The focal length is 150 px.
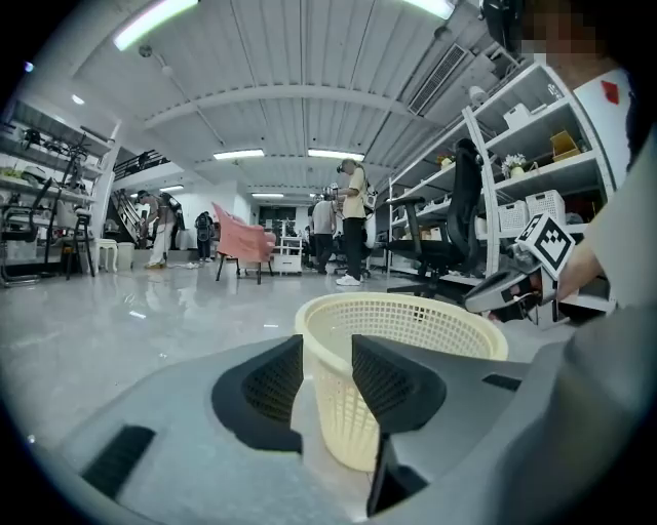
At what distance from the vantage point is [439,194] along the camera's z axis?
6.856ft

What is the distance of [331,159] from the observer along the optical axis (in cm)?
366.1

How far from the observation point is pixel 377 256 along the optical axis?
506.1cm

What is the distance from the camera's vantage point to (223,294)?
3.441ft

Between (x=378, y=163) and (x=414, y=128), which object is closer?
(x=414, y=128)

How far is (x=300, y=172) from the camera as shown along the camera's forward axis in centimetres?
448.5

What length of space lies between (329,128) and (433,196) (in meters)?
2.406

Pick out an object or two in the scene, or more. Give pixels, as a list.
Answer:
- wastebasket (432, 322)

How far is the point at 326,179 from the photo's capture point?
16.156 feet

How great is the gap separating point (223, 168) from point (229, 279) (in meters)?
4.249

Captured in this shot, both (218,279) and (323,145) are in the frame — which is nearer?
(218,279)

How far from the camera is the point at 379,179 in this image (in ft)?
15.094

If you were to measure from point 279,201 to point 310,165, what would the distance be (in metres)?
1.952

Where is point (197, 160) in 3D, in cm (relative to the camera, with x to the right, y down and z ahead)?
(-370.4, -283.6, 316.2)

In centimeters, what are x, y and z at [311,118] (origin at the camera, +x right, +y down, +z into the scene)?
(-31.3, -268.5, 231.8)

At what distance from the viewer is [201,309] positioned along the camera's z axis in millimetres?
724

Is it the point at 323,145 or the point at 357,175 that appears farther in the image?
the point at 323,145

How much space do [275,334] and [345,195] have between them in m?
1.670
